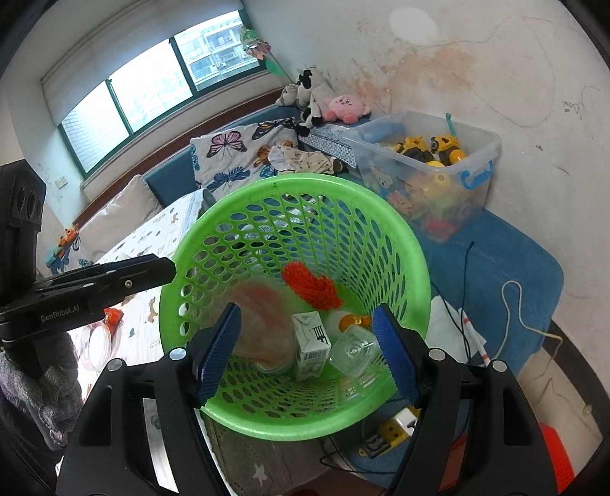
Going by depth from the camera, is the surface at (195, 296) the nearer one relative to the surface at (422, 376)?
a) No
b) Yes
a
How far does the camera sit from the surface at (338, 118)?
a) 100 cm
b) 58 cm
a
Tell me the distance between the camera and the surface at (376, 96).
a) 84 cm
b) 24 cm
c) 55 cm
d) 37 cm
a
